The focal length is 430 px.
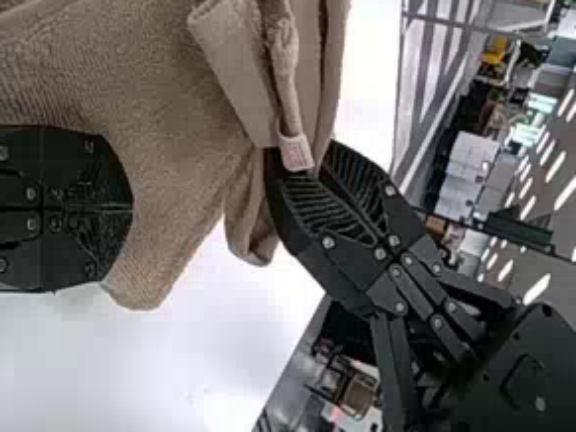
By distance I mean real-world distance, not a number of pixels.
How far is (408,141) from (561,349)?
5.459 meters

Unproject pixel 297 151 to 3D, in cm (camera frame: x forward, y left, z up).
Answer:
(16.8, -0.4, 2.5)

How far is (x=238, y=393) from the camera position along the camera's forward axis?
1.846 ft

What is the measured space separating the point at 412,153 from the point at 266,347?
18.892 feet

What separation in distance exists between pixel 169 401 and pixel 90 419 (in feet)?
0.350

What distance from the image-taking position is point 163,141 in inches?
7.74

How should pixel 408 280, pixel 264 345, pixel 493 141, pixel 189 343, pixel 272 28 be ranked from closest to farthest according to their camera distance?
pixel 272 28 < pixel 408 280 < pixel 189 343 < pixel 264 345 < pixel 493 141

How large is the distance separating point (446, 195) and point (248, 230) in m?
9.168

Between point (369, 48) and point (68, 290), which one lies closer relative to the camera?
point (68, 290)

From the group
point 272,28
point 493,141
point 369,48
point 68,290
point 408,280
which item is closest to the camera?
point 272,28

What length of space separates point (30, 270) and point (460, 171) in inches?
354.65

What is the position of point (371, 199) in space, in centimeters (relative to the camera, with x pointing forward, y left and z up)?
(20.6, -3.9, 0.8)

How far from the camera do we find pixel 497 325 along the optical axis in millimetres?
200

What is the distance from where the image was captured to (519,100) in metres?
8.545

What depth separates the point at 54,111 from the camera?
16.3cm

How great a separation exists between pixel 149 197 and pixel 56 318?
0.093m

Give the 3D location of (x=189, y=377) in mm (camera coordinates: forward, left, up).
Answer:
(409, 95, -154)

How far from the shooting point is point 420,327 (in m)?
0.196

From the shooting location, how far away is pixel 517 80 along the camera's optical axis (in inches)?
334.71

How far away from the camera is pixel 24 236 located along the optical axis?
13.6 cm

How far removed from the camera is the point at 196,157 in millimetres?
209

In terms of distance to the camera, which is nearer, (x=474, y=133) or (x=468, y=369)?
(x=468, y=369)

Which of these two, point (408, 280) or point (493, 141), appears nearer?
point (408, 280)
